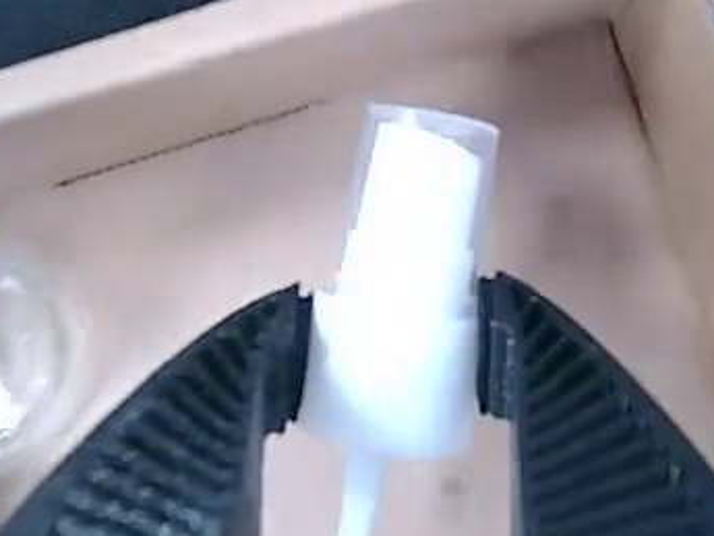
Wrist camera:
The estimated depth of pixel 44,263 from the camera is 17.1 centimetres.
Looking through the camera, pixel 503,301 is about 12.2 centimetres away.
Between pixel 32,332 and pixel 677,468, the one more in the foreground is pixel 677,468.
